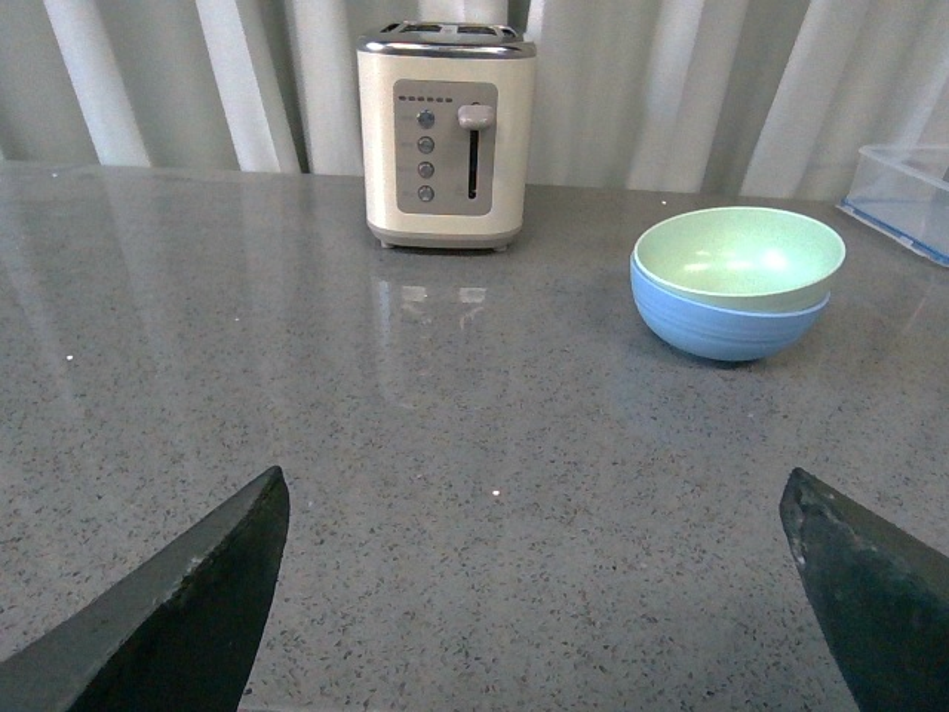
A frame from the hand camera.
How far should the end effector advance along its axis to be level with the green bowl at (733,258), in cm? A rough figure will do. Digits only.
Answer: 37
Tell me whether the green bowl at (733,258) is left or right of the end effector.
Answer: right
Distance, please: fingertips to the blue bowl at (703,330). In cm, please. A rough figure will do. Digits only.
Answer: 32
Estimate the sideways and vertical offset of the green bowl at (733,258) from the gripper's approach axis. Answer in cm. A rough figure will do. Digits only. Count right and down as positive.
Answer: [20, 9]
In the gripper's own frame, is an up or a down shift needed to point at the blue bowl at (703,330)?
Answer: down
